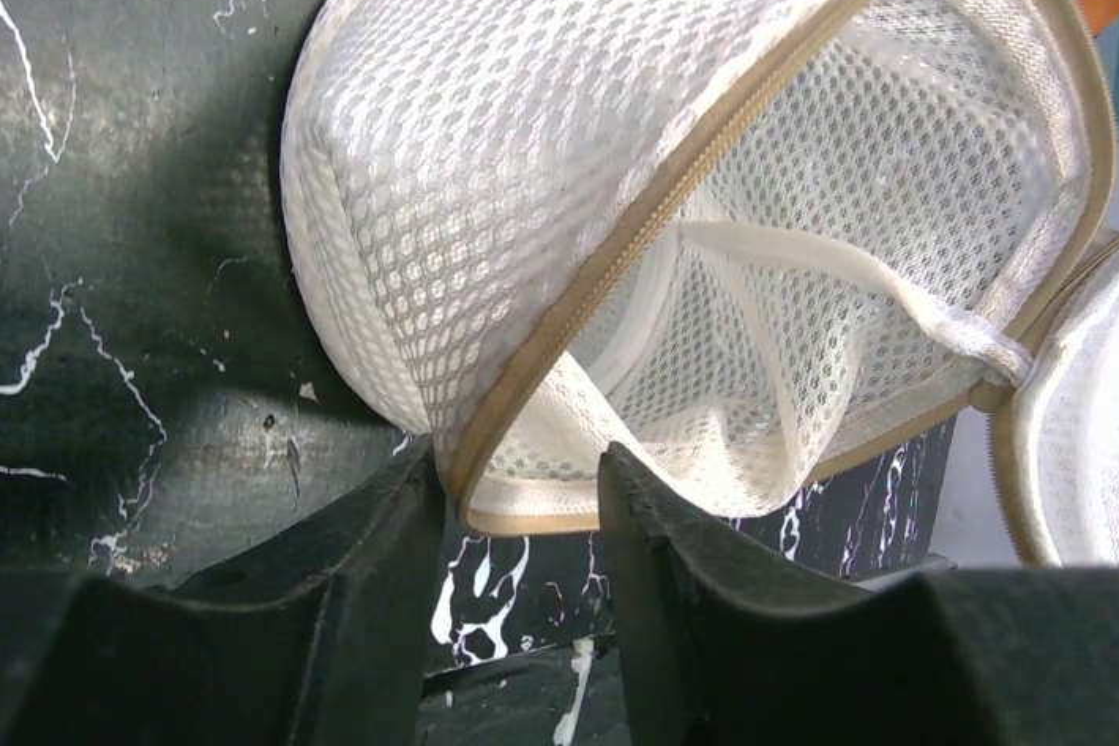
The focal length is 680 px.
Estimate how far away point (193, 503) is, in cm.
17.7
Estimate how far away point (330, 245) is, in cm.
16.3
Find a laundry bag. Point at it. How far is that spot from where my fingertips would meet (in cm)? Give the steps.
Where the fingertips would meet: pixel (518, 455), depth ~ 14.9 cm
Laundry bag: pixel (739, 261), depth ~ 21.1 cm
Ahead = object depth - fingertip depth = 21.1 - 14.9 = 6.2 cm
Right of the fingertips ~ 6.7 cm
Down from the fingertips ~ -5.3 cm
Distance = sqrt(ahead**2 + right**2 + down**2) = sqrt(6.2**2 + 6.7**2 + (-5.3)**2) = 10.6 cm
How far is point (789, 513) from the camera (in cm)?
40.7
